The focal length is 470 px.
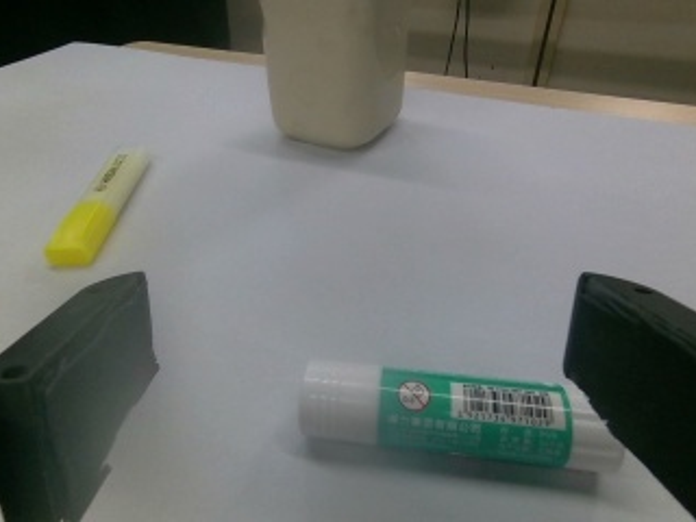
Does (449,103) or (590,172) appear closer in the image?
(590,172)

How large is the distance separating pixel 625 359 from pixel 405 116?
32.1cm

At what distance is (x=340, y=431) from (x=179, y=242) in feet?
0.484

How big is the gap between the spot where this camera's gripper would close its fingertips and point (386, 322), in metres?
0.096

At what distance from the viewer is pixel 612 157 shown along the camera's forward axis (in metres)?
0.312

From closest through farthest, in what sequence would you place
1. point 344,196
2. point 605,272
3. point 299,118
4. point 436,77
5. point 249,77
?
1. point 605,272
2. point 344,196
3. point 299,118
4. point 249,77
5. point 436,77

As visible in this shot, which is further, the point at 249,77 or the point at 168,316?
the point at 249,77

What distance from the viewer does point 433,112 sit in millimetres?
379

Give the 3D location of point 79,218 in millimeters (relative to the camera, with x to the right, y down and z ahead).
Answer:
(-146, -23, 246)

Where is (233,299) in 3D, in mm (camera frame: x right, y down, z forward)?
(-53, 18, 217)

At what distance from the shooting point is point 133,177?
0.953 ft

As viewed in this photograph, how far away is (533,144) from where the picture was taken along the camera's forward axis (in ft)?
1.088

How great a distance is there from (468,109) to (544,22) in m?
1.136

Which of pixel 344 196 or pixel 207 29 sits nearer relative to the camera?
pixel 344 196

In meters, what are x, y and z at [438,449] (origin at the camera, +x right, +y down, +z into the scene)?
(0.028, 0.059, 0.150)

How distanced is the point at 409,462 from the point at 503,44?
4.745ft

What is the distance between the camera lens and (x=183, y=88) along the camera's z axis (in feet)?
1.446

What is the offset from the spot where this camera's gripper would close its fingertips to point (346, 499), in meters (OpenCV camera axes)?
(-0.001, 0.068, 0.034)

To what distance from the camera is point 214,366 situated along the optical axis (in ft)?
0.613

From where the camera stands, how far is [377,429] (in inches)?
5.88

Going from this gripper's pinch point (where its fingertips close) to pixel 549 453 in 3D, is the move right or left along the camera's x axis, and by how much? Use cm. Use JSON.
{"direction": "right", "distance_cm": 5.9}

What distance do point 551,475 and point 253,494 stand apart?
0.310 ft

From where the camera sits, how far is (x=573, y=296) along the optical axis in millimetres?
215

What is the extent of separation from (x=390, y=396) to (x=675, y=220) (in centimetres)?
20.2

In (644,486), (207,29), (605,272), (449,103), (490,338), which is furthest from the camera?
(207,29)

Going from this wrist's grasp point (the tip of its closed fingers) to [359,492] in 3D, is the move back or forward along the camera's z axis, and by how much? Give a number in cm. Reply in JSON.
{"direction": "forward", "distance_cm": 3.6}

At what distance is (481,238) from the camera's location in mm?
251
